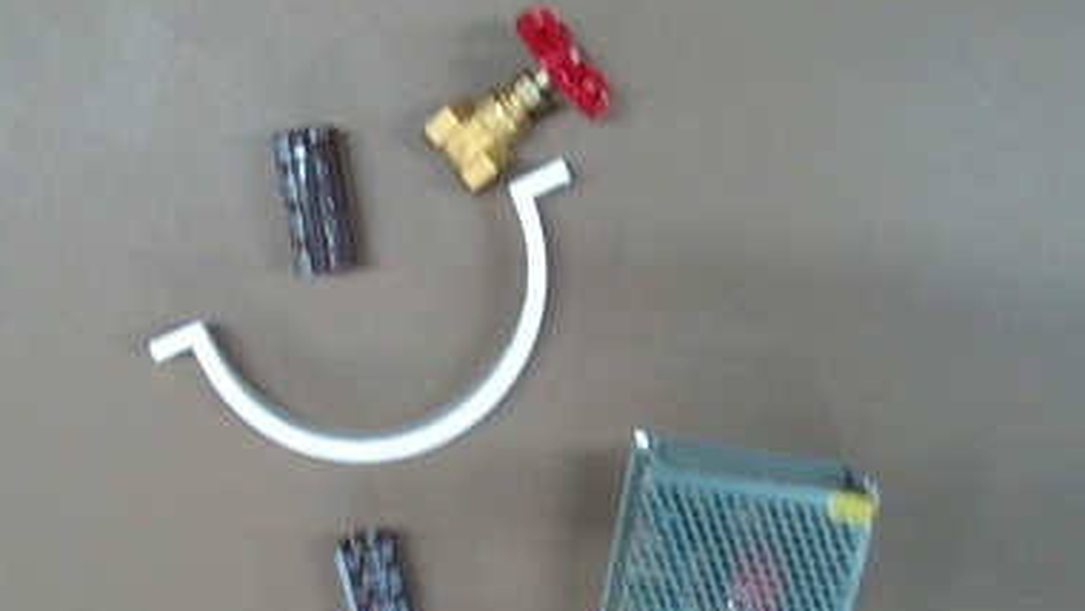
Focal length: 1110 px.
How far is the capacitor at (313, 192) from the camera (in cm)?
46.5
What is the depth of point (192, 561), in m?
0.536
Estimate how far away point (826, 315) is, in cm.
49.3
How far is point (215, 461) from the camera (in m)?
0.525
